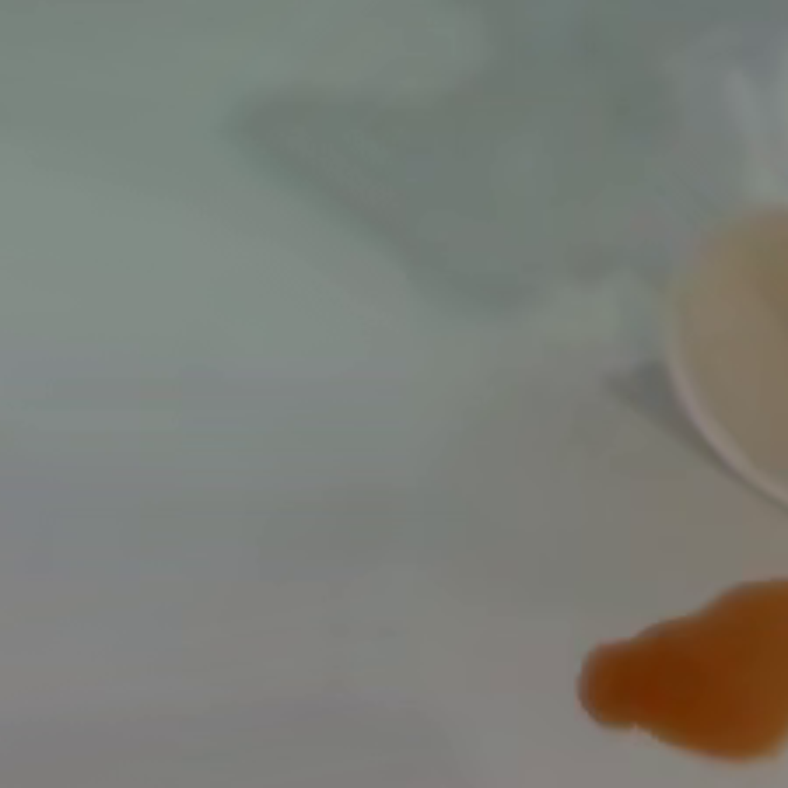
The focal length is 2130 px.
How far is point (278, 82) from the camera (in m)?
0.623
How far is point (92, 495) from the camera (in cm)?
48.1
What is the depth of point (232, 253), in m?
0.555
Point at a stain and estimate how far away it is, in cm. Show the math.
Pixel: (723, 681)
Opposite edges: (710, 607), (772, 752)
Size in pixels = √((772 − 710)² + (752 − 607)²) = 158 px
Actual size ≈ 3.5 cm
Depth = focal length × actual size ÷ size in pixels = 2130 × 3.5 ÷ 158 = 47.2 cm
